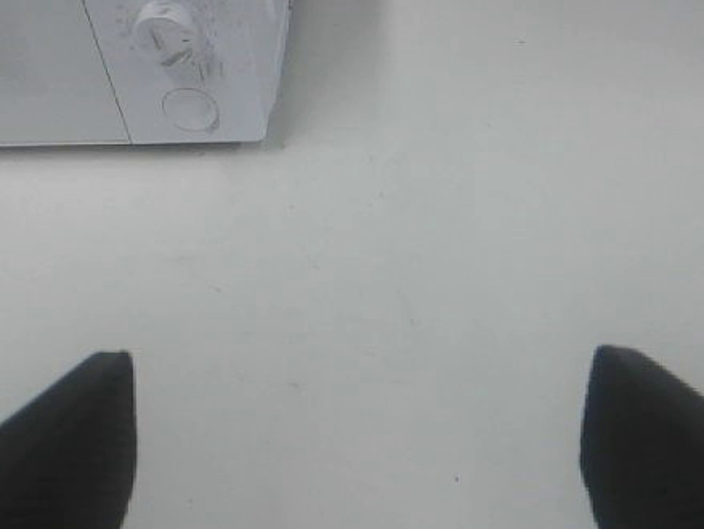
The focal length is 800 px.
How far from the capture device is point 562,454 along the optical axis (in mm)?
401

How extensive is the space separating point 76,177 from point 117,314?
0.129 metres

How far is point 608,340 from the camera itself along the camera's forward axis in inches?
17.37

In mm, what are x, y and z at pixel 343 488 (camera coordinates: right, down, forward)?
(-4, 107, 398)

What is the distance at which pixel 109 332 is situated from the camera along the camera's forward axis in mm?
463

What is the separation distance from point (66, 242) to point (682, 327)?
0.370 m

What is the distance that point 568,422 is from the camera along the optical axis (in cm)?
41.2

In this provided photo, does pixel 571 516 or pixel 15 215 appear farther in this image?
pixel 15 215

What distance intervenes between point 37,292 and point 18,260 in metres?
0.032

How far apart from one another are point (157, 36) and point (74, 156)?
0.487 ft

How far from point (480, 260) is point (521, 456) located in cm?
12.4

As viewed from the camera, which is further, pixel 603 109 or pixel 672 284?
pixel 603 109

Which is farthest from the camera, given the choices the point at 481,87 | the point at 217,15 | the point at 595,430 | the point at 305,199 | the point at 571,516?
the point at 481,87

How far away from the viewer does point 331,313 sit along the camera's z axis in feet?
1.515

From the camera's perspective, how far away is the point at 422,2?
0.660m

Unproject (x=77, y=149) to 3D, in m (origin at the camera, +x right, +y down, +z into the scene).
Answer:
(-0.194, -0.081, 0.566)

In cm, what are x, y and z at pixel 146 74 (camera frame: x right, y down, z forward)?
(-12.8, -11.8, 49.3)

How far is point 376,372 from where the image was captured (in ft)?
1.431

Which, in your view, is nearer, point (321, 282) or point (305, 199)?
point (321, 282)

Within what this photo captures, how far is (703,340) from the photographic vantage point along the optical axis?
438 mm

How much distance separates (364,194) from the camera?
52.0 centimetres

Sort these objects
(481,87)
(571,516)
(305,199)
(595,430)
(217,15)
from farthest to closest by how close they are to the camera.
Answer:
(481,87) → (305,199) → (217,15) → (571,516) → (595,430)

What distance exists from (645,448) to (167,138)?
47.4 centimetres
